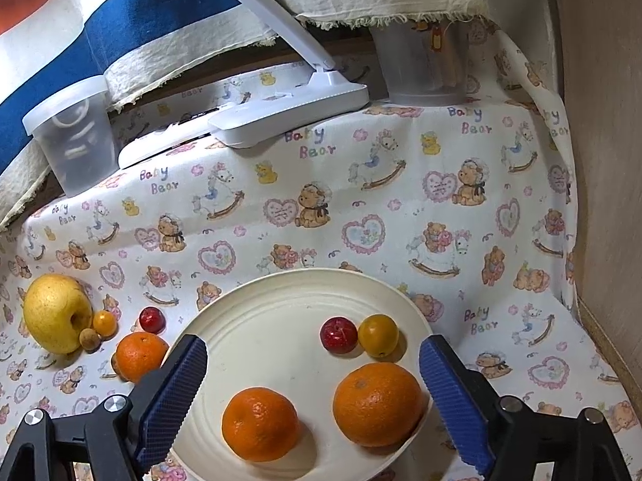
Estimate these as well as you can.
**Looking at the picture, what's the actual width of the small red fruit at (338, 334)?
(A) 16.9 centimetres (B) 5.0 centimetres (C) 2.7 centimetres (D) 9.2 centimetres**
C

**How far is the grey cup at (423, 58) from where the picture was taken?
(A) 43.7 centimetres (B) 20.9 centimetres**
B

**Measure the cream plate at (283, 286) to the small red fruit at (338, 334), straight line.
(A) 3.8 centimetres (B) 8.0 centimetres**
B

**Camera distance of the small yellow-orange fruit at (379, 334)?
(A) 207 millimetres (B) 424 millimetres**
A

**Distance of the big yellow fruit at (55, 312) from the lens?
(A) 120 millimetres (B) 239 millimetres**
B

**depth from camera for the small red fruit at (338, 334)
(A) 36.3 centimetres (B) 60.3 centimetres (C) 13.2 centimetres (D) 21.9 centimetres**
D

